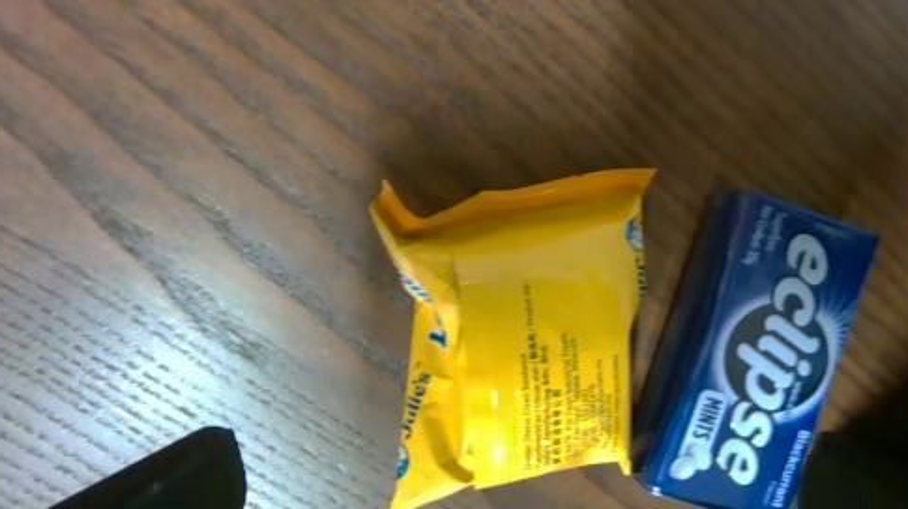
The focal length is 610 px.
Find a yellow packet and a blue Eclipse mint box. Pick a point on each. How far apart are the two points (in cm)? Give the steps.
Yellow packet: at (519, 264), depth ≈ 12.7 cm
Blue Eclipse mint box: at (764, 305), depth ≈ 14.4 cm
Gap across the image ≈ 5.9 cm
Depth gap = 14.4 − 12.7 = 1.7 cm
Straight-line distance = √(gap across the image² + depth gap²) = √(5.9² + 1.7²) = 6.1 cm
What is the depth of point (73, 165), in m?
0.137
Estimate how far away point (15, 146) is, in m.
0.135
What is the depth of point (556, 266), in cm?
12.8
